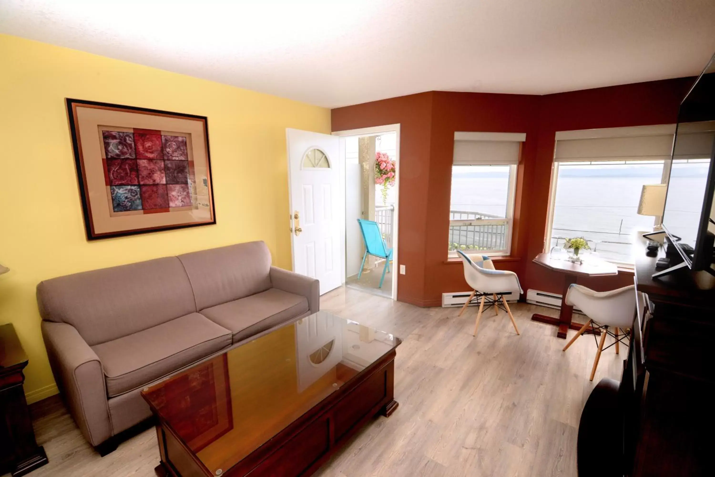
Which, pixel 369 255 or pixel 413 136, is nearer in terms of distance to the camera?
pixel 413 136

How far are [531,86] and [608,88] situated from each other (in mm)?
712

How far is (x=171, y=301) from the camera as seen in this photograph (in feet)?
8.01

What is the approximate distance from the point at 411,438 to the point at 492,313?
2.03m

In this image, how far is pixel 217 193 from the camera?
2.98 metres

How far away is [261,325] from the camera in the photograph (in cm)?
248

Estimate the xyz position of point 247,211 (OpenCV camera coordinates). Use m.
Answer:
(-1.11, -0.27, 3.26)

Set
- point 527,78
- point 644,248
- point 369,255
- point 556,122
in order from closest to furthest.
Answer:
point 644,248 < point 527,78 < point 556,122 < point 369,255

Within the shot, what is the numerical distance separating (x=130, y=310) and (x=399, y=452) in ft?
6.49

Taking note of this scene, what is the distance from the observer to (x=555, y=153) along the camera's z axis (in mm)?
3365

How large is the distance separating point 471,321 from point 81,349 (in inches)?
120

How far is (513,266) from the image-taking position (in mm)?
3682

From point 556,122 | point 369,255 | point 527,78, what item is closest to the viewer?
point 527,78

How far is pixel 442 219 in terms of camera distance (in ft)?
11.4

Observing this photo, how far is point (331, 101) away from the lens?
3604 millimetres

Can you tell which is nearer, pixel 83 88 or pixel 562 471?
pixel 562 471

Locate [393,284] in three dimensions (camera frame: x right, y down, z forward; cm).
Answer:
(43, 55, 380)

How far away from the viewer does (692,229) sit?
1.37m

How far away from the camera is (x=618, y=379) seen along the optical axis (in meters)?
2.33

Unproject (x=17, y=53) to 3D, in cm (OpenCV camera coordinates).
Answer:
(-200, -109, 190)

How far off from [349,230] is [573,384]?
3136 millimetres

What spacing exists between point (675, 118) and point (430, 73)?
85.5 inches

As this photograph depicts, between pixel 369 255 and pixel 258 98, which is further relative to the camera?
pixel 369 255
